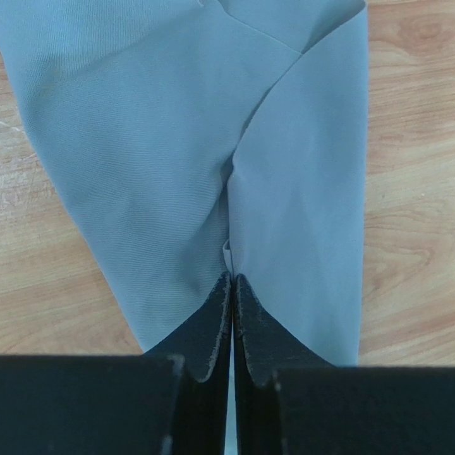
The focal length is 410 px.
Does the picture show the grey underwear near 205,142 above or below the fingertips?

Above.

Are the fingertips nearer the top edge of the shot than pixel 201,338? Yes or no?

Yes.

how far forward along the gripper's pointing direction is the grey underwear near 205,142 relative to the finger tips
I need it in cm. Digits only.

3.0

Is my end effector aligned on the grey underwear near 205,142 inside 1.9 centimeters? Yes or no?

No.

